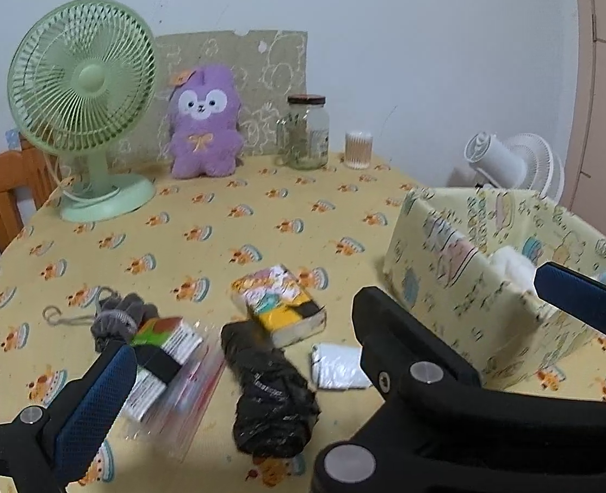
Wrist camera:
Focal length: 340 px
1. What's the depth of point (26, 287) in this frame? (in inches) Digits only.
11.2
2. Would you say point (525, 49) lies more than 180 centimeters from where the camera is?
No.
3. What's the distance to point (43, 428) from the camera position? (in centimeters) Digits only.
5.4
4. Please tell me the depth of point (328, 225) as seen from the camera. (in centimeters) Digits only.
43.5
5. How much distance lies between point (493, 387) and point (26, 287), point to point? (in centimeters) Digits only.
46.2
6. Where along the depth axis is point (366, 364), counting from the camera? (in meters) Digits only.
0.083
